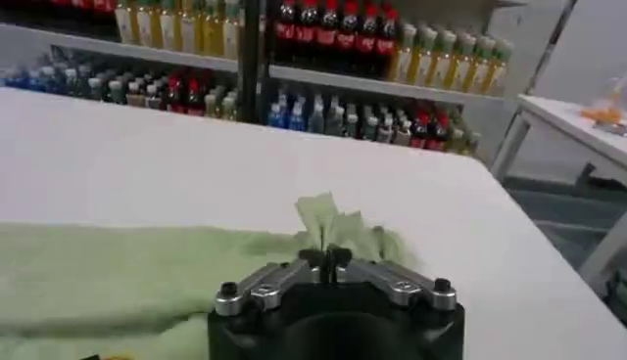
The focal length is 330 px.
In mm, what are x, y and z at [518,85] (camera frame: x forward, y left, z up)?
(1156, -724, 363)

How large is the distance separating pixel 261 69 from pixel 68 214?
0.929 metres

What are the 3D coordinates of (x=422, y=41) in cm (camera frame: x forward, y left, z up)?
(113.8, -37.1, 51.1)

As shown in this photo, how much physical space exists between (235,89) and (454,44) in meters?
0.855

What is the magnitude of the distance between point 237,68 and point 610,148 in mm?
1097

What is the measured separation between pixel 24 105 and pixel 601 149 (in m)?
1.140

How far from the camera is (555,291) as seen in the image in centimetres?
31.4

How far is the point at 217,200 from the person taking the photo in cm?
35.3

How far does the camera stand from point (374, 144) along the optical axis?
53.4 cm

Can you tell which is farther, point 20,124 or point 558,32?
point 558,32

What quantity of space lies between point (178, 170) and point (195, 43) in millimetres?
931

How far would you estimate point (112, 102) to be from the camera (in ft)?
4.064

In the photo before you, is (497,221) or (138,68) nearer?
(497,221)

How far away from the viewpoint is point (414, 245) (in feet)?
1.113

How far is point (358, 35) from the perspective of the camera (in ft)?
3.714

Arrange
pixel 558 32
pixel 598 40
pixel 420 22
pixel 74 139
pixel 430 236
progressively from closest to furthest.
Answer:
1. pixel 430 236
2. pixel 74 139
3. pixel 558 32
4. pixel 420 22
5. pixel 598 40

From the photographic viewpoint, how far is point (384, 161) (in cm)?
49.1

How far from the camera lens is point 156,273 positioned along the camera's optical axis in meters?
0.257

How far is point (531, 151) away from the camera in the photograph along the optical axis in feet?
6.693

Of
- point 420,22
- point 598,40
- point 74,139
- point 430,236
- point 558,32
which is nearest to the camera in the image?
point 430,236

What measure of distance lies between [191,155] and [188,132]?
0.070 m

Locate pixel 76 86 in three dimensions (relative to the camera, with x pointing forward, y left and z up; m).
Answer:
(1.204, 0.903, 0.374)
